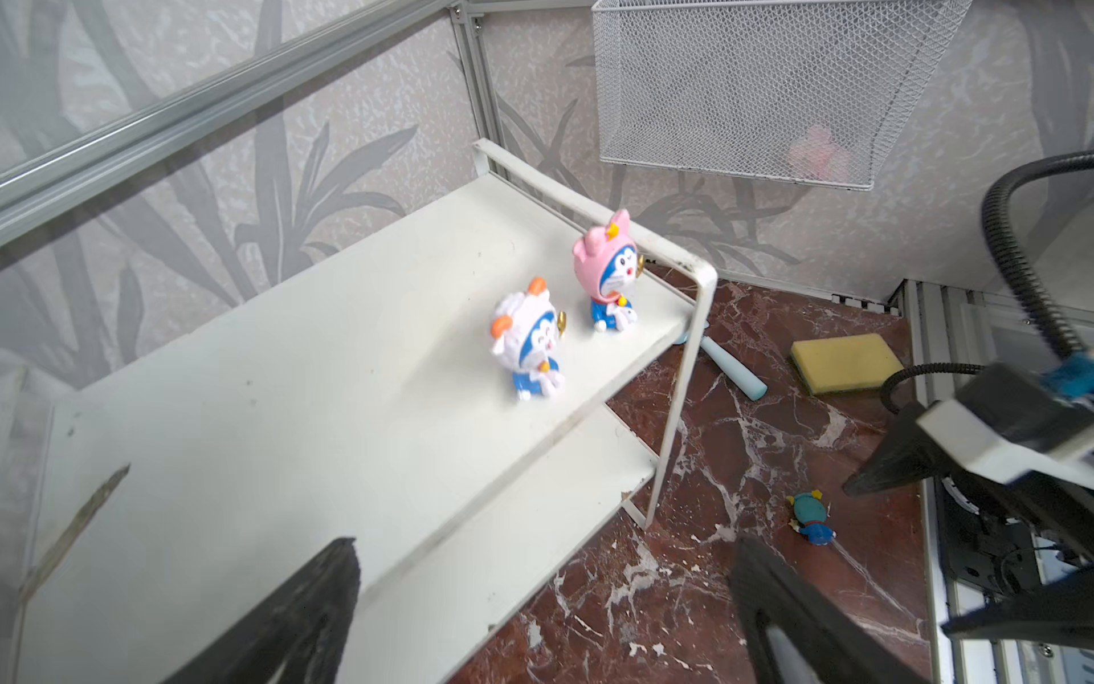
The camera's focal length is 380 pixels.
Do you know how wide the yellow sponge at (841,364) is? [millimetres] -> Best guess: 74 millimetres.
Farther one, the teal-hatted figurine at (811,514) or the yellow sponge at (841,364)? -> The more distant is the yellow sponge.
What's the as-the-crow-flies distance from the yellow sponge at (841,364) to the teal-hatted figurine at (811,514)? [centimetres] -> roughly 20.8 centimetres
